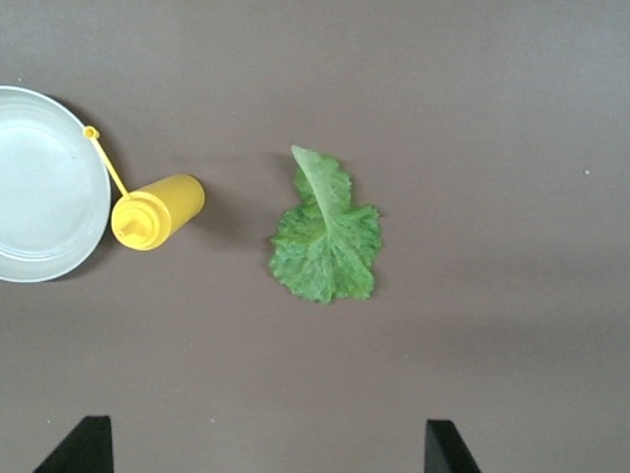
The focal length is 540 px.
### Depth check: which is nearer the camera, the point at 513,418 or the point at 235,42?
The point at 235,42

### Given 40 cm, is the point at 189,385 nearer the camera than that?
No

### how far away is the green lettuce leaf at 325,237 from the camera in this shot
54.0 cm

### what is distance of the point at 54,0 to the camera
51.6 cm

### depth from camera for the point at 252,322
58.2 cm

